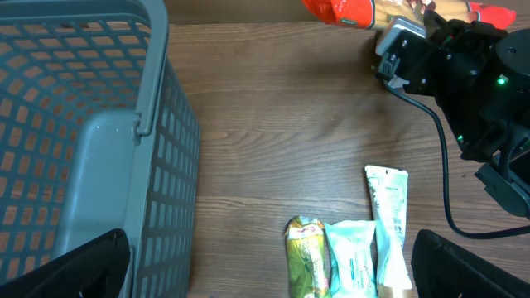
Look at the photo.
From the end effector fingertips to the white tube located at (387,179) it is 0.412 m.
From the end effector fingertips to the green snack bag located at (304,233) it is 0.343 m.
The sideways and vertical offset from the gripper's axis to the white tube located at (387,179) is 0.204 m right and 0.172 m down.
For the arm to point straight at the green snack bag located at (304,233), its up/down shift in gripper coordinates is 0.229 m down.
